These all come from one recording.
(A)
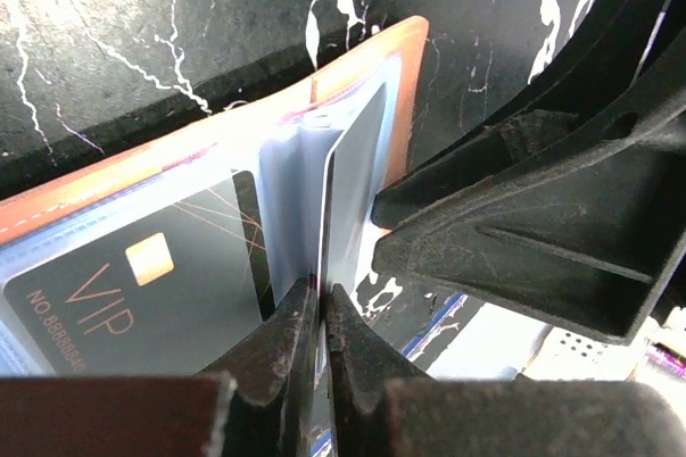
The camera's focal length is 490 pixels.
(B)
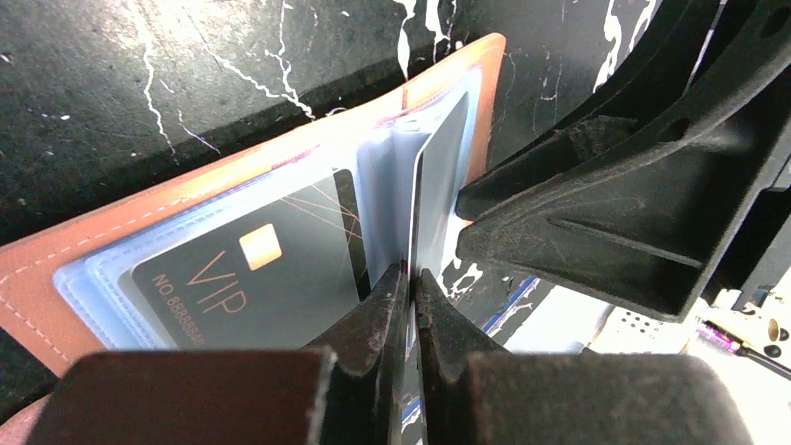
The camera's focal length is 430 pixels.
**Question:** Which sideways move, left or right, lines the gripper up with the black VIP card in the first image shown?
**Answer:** left

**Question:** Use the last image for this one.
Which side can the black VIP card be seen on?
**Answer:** left

